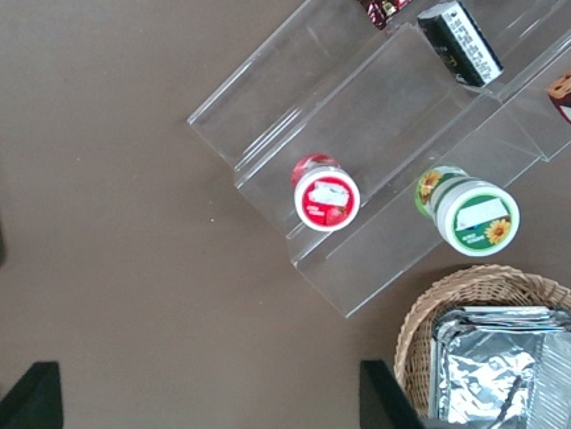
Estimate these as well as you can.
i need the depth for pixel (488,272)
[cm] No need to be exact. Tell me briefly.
The distance from the camera to pixel (488,272) is 63 cm.

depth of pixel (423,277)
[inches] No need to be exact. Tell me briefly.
The z-distance from the camera to pixel (423,277) is 26 in.

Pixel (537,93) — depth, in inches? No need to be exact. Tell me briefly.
The range from the camera to pixel (537,93) is 23 in.

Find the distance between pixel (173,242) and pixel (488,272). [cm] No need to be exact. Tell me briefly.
Straight-line distance, pixel (173,242) to pixel (488,272): 37 cm.

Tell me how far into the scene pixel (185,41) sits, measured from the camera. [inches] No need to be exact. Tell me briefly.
Pixel (185,41) has a depth from the camera of 22 in.

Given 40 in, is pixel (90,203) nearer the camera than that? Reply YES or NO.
YES

